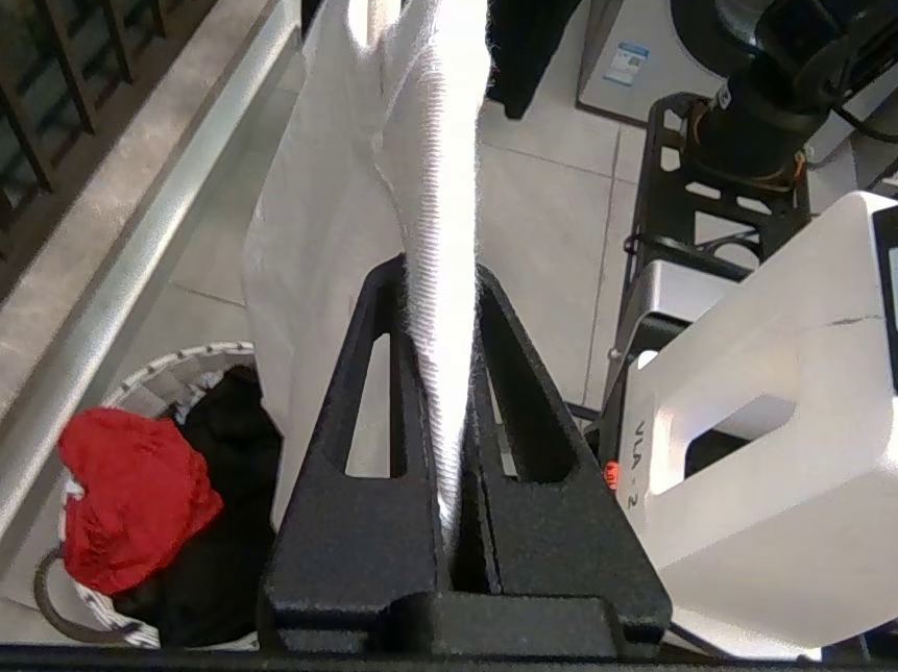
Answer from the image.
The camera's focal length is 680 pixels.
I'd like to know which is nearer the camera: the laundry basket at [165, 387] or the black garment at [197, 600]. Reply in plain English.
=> In the comparison between the laundry basket at [165, 387] and the black garment at [197, 600], the closer to the camera is the black garment.
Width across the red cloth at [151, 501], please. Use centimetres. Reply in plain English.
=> The breadth of the red cloth at [151, 501] is about 17.4 cm.
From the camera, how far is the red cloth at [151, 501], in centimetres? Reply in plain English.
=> The depth of the red cloth at [151, 501] is 76.3 cm.
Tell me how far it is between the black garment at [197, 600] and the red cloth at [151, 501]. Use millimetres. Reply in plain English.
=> A string stretched from the black garment at [197, 600] to the red cloth at [151, 501] would measure 120 mm.
